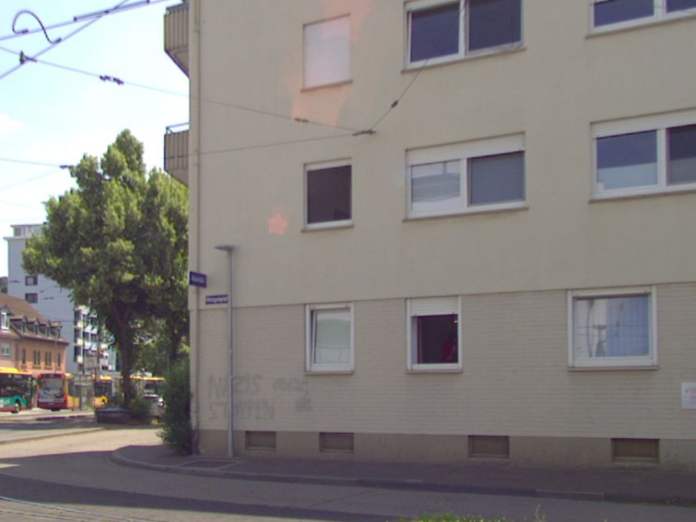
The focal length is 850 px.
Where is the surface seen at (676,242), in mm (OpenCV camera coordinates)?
(5640, -260, 15966)

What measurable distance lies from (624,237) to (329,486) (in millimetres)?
6850

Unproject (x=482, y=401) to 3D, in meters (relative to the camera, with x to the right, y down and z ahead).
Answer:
(2.55, 2.64, 16.74)

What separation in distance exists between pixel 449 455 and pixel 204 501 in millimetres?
6096

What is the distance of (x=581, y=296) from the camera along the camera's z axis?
1650cm

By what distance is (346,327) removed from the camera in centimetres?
1829

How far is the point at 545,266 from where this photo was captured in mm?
16669

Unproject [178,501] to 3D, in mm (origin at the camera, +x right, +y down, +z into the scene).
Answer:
(-2482, 3450, 12150)

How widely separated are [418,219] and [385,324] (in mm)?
2162

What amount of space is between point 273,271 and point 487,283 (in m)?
4.59

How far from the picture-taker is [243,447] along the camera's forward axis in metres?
18.4

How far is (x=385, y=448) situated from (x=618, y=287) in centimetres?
526

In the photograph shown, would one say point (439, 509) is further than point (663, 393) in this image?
No

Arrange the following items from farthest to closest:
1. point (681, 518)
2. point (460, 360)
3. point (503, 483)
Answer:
point (460, 360), point (503, 483), point (681, 518)

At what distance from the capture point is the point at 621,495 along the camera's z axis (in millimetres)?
13618

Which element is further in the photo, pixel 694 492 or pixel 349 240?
pixel 349 240

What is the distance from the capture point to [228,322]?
18.6 meters

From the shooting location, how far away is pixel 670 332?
51.8ft

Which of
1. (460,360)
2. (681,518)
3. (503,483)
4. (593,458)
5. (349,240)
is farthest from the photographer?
(460,360)

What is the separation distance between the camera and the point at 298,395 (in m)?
18.1

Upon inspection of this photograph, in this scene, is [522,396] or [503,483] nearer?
[503,483]

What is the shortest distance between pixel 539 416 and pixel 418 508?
16.7 ft

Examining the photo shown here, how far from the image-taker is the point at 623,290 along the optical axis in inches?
637
